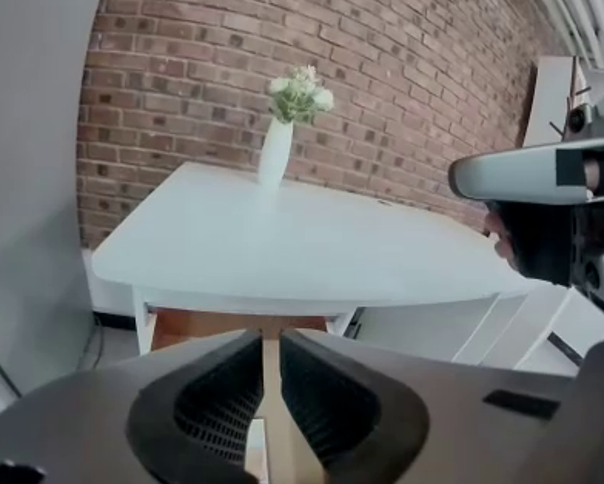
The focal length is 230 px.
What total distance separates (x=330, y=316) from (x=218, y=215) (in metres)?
0.256

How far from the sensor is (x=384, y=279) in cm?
31.9

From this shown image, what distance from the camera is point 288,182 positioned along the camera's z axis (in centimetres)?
74.9

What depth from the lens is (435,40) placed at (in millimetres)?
713

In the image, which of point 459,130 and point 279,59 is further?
point 459,130

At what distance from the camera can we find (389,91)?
2.516 ft

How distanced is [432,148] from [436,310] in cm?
70.3

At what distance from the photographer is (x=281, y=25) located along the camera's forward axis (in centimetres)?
54.8

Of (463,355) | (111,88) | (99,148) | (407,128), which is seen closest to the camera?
(111,88)

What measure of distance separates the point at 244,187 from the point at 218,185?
0.071 m

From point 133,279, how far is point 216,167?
59.0 centimetres

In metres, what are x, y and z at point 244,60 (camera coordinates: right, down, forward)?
(-0.169, -0.555, 0.573)

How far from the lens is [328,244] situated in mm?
375

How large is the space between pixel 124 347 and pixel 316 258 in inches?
37.20

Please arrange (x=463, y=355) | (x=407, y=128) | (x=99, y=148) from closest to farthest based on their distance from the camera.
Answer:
(x=99, y=148) < (x=463, y=355) < (x=407, y=128)

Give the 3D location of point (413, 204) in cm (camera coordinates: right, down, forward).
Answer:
(54.5, -17.4, 107.4)

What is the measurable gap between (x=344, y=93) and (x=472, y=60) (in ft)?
2.545

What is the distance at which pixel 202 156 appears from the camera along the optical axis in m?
0.677

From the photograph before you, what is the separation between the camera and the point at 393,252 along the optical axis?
0.425m

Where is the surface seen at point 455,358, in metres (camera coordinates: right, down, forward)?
(0.505, 0.390, 0.674)

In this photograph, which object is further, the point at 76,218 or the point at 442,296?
the point at 76,218

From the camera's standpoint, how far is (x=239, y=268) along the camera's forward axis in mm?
247

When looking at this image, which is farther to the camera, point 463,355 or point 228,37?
point 463,355
